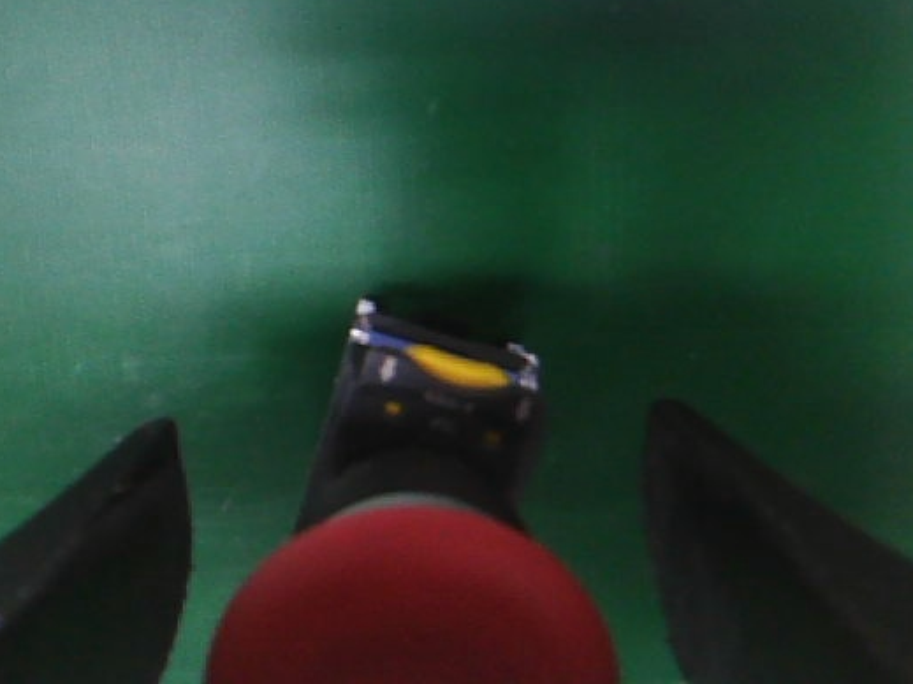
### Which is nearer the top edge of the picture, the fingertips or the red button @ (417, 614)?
The fingertips.

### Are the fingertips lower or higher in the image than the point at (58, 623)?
Higher.

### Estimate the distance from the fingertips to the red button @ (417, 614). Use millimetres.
38 mm.

